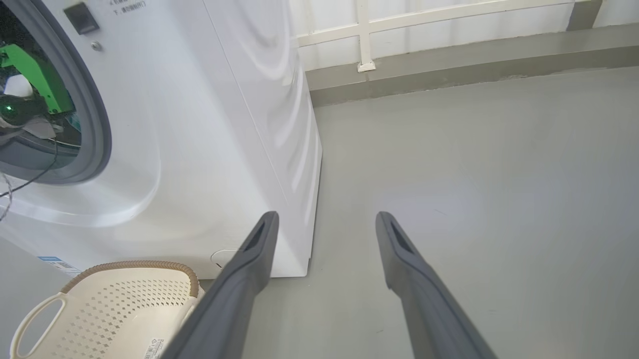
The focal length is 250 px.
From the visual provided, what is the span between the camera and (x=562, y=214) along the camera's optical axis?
426 mm

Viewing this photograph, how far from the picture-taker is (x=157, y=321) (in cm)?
45.6

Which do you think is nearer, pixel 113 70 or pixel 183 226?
pixel 113 70

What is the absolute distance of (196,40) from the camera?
0.611ft

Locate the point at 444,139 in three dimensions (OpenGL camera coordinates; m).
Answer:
(0.331, 0.103, -0.646)

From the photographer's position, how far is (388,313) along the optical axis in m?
0.38

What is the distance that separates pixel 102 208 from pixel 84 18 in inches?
11.05

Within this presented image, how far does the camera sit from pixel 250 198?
0.29 m

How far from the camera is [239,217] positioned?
31.9 cm

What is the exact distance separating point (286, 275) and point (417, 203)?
0.992 ft

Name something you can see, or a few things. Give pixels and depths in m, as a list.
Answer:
- washing machine (199, 125): 0.226 m
- blue sticker (50, 260): 0.462 m

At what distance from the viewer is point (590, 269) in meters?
0.35

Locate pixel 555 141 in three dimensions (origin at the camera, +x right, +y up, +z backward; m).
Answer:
(0.555, 0.086, -0.554)

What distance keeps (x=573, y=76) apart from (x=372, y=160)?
2.358 feet

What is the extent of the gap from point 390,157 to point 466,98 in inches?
14.13

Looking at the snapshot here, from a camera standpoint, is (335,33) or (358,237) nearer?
(358,237)

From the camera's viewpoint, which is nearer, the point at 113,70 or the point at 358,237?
the point at 113,70

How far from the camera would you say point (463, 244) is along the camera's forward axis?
43.3 cm
